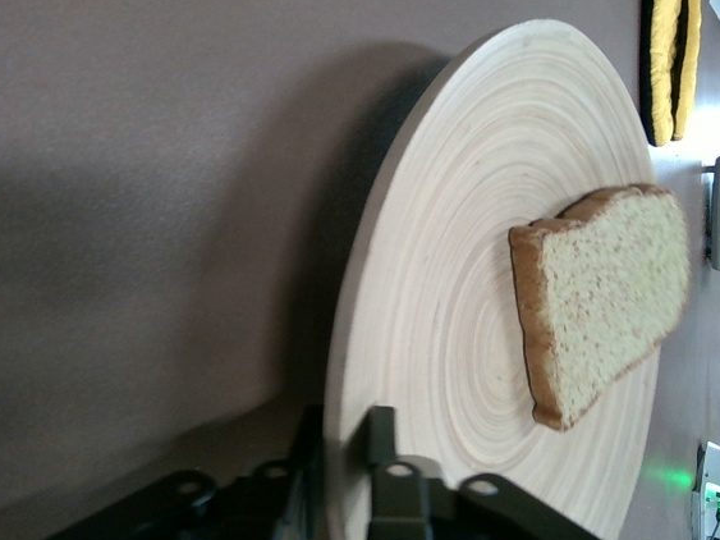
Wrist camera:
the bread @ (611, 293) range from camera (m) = 0.29
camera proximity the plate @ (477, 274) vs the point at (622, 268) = plate @ (477, 274)
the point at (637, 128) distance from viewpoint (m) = 0.31
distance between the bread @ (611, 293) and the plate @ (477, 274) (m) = 0.11
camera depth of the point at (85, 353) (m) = 0.12
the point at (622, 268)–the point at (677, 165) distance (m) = 0.56
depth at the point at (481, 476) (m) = 0.11
